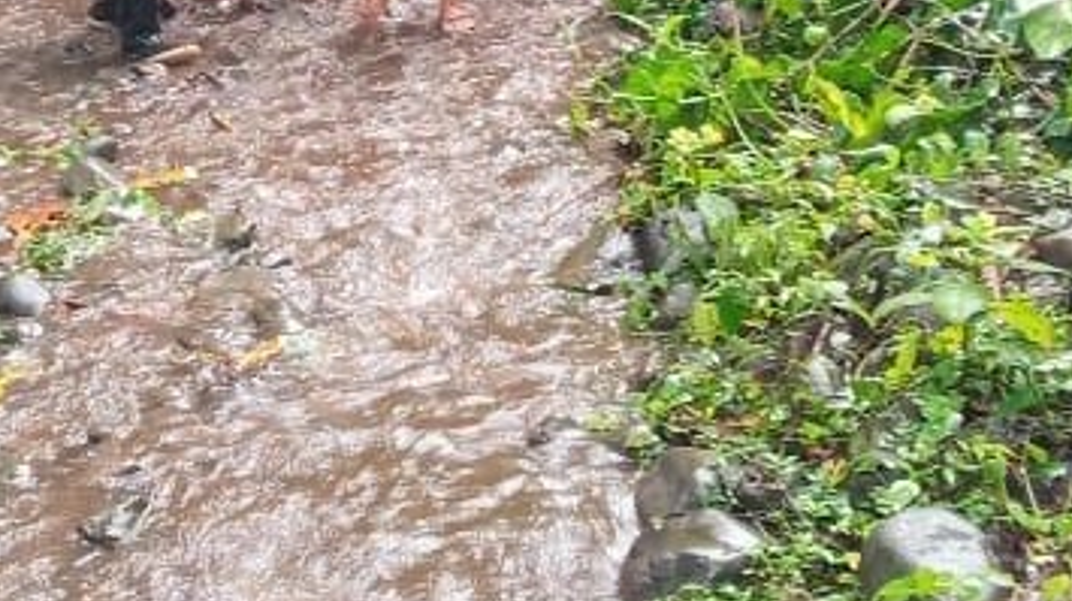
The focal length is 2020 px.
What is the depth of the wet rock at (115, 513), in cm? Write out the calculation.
Endpoints: (146, 468), (89, 544)
Physical span: about 19.8 cm
Apparent span = sqrt((146 - 89)^2 + (544 - 468)^2) = 95 px
Depth = focal length * physical span / apparent span = 2020 * 19.8 / 95 = 421.0 cm
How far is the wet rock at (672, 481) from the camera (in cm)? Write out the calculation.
Endpoints: (634, 485), (720, 485)
Physical span: about 16.9 cm
Apparent span = 720 - 634 = 86 px
Depth = focal length * physical span / apparent span = 2020 * 16.9 / 86 = 397.0 cm
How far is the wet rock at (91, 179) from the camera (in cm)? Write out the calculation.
Endpoints: (60, 179), (122, 179)
Physical span: about 17.9 cm
Apparent span = 122 - 60 = 62 px
Depth = focal length * physical span / apparent span = 2020 * 17.9 / 62 = 583.2 cm
